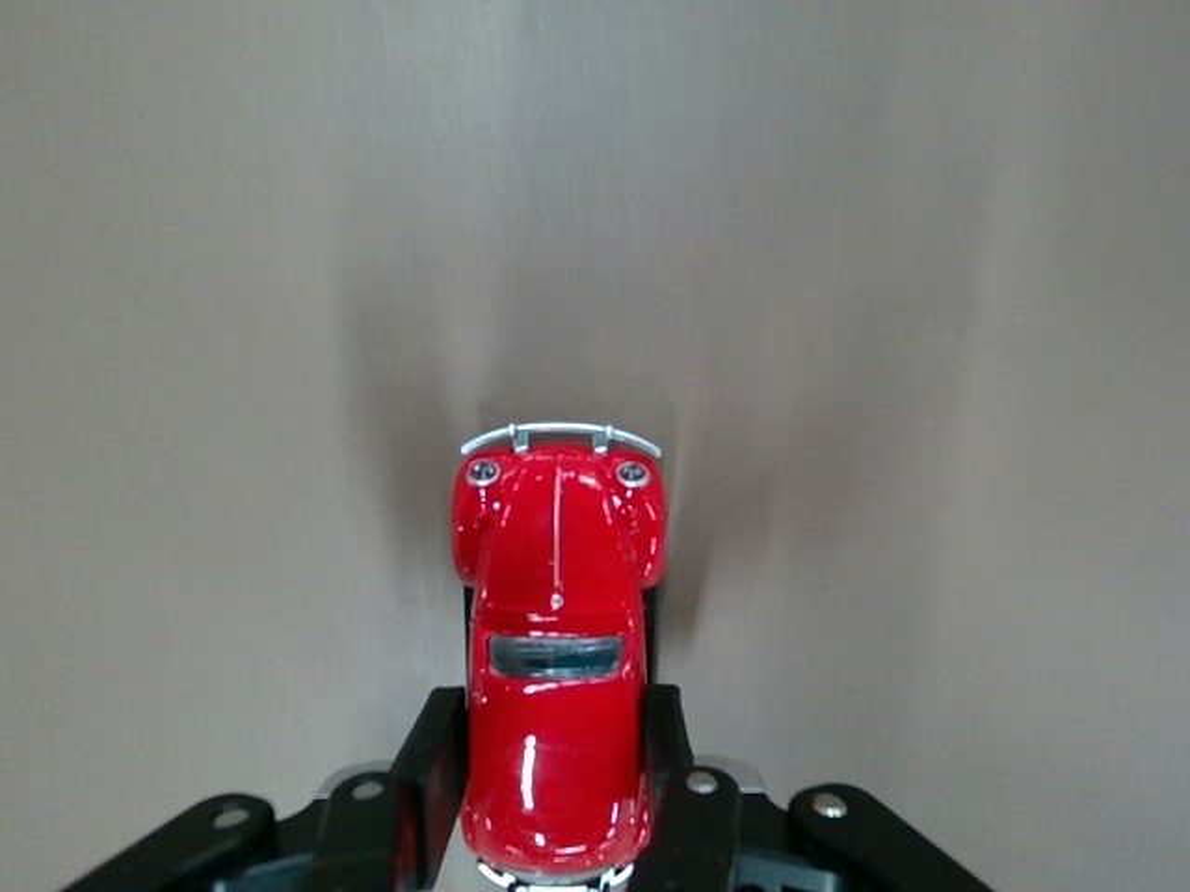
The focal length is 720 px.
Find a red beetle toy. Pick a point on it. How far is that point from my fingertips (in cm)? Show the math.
Where the fingertips would meet: at (555, 726), depth ≈ 16.4 cm
Red beetle toy: at (560, 515), depth ≈ 13.9 cm
Forward = object depth − fingertip depth = 13.9 − 16.4 = -2.5 cm
Right of the fingertips ≈ 0.3 cm
Down from the fingertips ≈ -5.0 cm
Distance = √(forward² + right² + down²) = √((-2.5)² + 0.3² + (-5.0)²) = 5.6 cm
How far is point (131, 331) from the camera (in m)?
0.160
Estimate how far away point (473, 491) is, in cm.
14.3
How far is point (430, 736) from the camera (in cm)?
13.8
